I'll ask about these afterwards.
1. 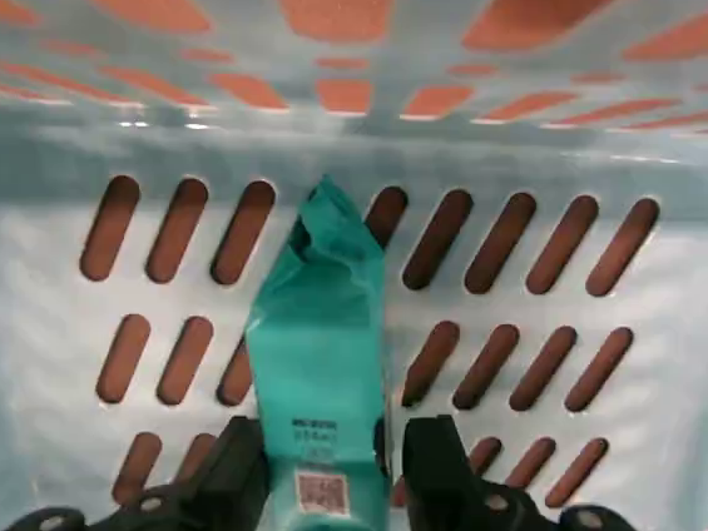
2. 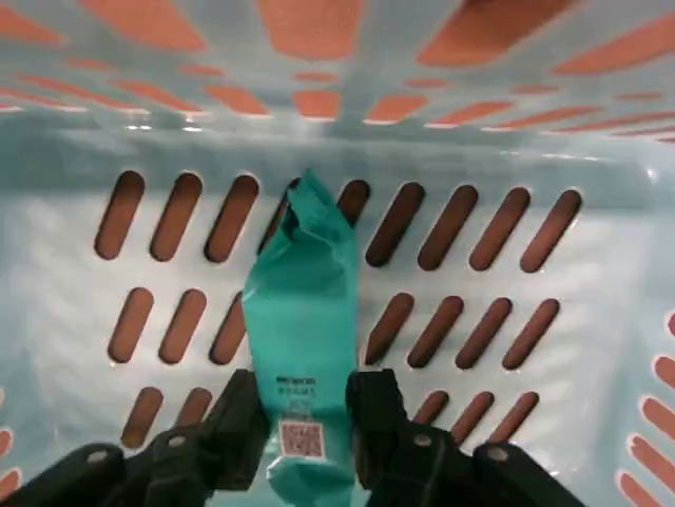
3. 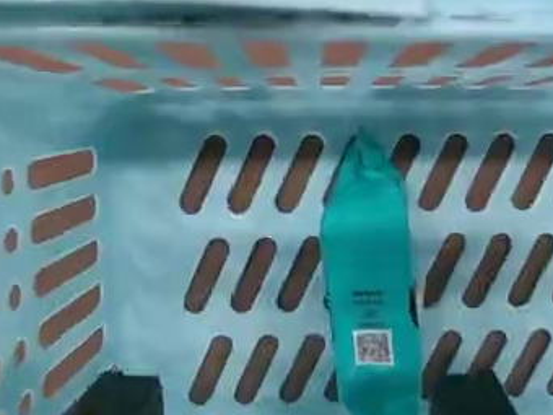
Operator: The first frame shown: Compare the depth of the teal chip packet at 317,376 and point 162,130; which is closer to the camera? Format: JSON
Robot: {"estimate": "teal chip packet at 317,376"}
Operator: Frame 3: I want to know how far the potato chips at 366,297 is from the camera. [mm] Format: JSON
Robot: {"estimate_mm": 249}
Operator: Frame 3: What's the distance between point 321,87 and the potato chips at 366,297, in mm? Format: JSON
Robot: {"estimate_mm": 95}
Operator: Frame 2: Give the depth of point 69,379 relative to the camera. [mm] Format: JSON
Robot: {"estimate_mm": 179}
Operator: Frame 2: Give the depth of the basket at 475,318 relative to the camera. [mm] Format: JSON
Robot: {"estimate_mm": 180}
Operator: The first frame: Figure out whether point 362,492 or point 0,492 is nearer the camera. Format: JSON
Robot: {"estimate": "point 362,492"}
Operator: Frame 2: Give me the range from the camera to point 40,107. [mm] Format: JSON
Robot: {"estimate_mm": 144}
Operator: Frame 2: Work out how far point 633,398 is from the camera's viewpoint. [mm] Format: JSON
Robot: {"estimate_mm": 177}
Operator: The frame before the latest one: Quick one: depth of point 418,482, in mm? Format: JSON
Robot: {"estimate_mm": 83}
